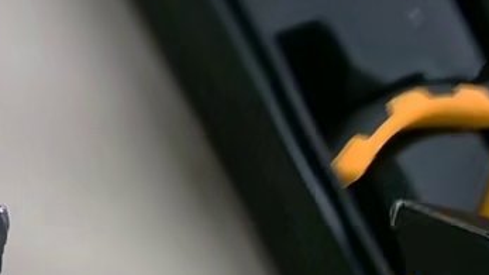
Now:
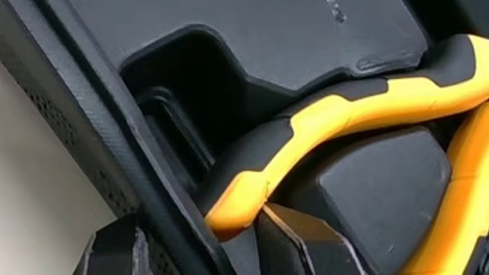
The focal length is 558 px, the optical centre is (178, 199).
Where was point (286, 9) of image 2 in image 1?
[374, 23]
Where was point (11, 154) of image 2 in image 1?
[128, 106]
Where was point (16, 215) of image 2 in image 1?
[128, 157]
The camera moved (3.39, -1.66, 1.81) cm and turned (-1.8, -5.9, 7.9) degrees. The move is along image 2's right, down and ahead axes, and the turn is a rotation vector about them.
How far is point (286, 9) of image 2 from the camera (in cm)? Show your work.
Match in image 1: (374, 23)
Lens distortion: small
Corrected for the turn = (374, 23) rotated by (1.8, 5.9, -7.9) degrees = (414, -35)
Parallax in x = 414 − 286 = 128 px
Pixels from centre = 414 − 178 = 236 px
Depth = (focal length × move right − pixels from centre × move ahead) ÷ parallax = (558 × 3.39 − 236 × 1.81) ÷ 128 = (1891.62 − 427.16) ÷ 128 = 1464.46 ÷ 128 = 11.4 cm
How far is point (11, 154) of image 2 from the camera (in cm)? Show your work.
Match in image 1: (128, 106)
Lens distortion: small
Corrected for the turn = (128, 106) rotated by (1.8, 5.9, -7.9) degrees = (172, 92)
Parallax in x = 172 − 11 = 161 px
Pixels from centre = 172 − 178 = -6 px
Depth = (focal length × move right − pixels from centre × move ahead) ÷ parallax = (558 × 3.39 − (-6) × 1.81) ÷ 161 = (1891.62 − (-10.86)) ÷ 161 = 1902.48 ÷ 161 = 11.8 cm
